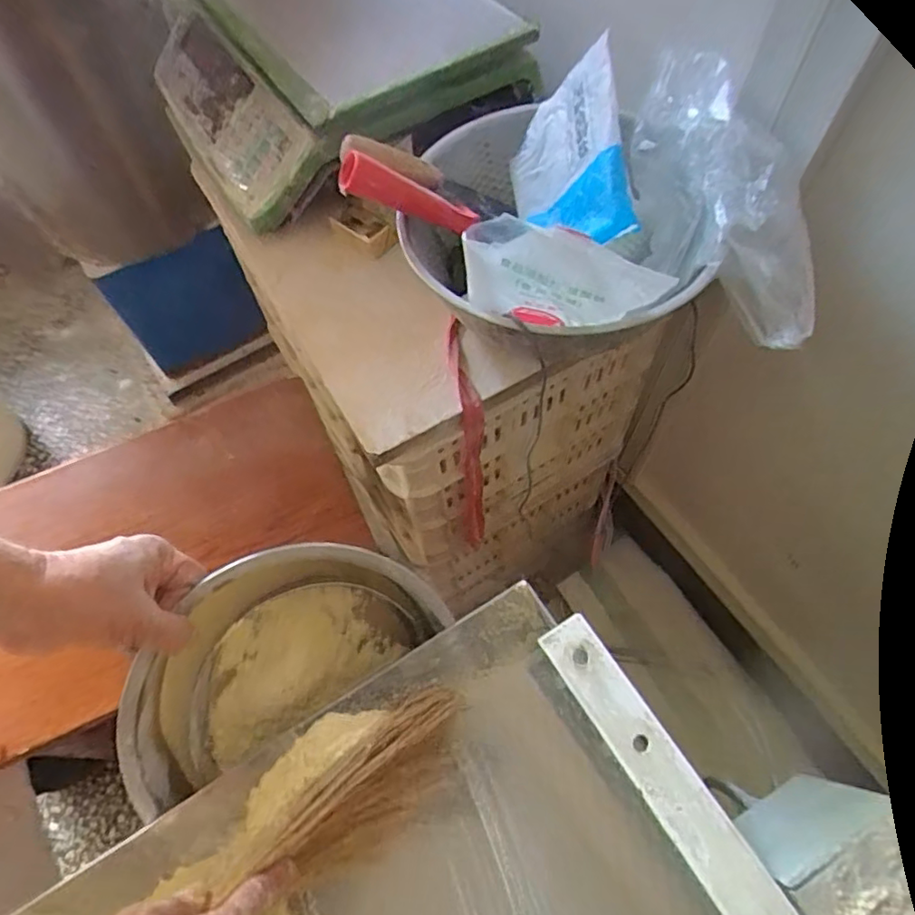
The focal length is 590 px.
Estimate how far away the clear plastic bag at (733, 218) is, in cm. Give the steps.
Opposite edges: (715, 53), (760, 347)
Actual size ≈ 21.6 cm
Size in pixels = √((760 − 715)² + (347 − 53)²) = 297 px
Distance = focal length × actual size / size in pixels = 590 × 21.6 / 297 = 42.9 cm
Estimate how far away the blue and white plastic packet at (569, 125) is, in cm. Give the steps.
Opposite edges: (604, 31), (637, 232)
Actual size ≈ 16.0 cm
Size in pixels = √((637 − 604)² + (232 − 31)²) = 204 px
Distance = focal length × actual size / size in pixels = 590 × 16.0 / 204 = 46.3 cm
